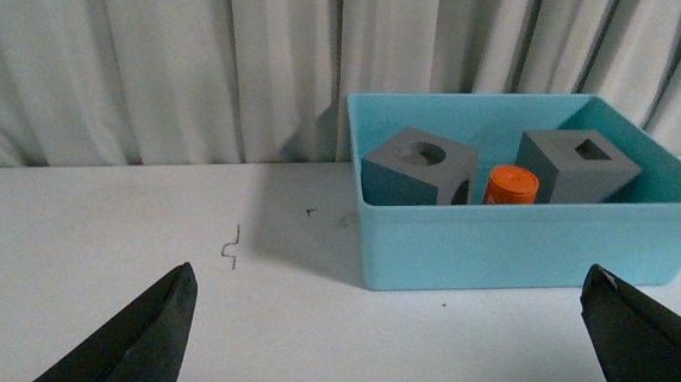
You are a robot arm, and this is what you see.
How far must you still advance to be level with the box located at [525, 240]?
That'd be 9.6 inches.
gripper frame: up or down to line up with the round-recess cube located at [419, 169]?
Shift down.
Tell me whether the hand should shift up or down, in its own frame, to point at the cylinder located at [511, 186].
You'd move down.
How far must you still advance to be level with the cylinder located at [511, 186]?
That'd be 11.9 inches.
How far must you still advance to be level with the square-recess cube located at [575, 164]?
That'd be 13.4 inches.
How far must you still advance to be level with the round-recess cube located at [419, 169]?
That'd be 12.8 inches.
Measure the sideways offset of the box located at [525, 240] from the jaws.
Something like 6.1 inches right.
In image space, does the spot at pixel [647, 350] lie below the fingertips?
Yes.
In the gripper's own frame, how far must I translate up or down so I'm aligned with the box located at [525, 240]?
It's 7.3 inches down in the gripper's frame.
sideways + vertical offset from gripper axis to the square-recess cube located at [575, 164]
You'd move 9.2 inches right and 6.5 inches down.
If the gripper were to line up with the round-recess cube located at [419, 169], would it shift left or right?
Right, as far as I can tell.
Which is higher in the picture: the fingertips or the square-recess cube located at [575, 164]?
The square-recess cube located at [575, 164] is higher in the picture.
